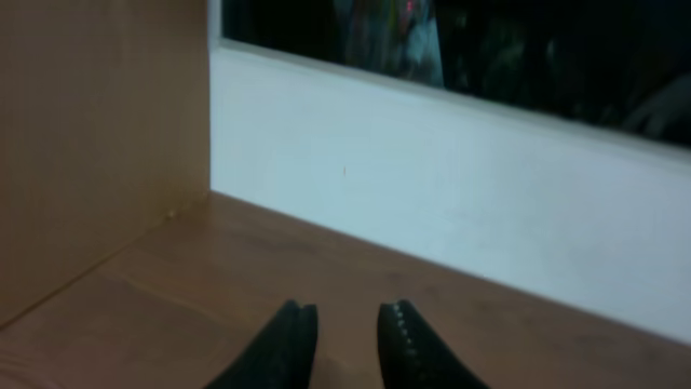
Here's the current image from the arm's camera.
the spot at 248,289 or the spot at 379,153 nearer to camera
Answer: the spot at 248,289
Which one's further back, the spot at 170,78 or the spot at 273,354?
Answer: the spot at 170,78
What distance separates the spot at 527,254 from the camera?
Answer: 0.772 meters
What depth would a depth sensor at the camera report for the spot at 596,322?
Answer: 0.756 meters
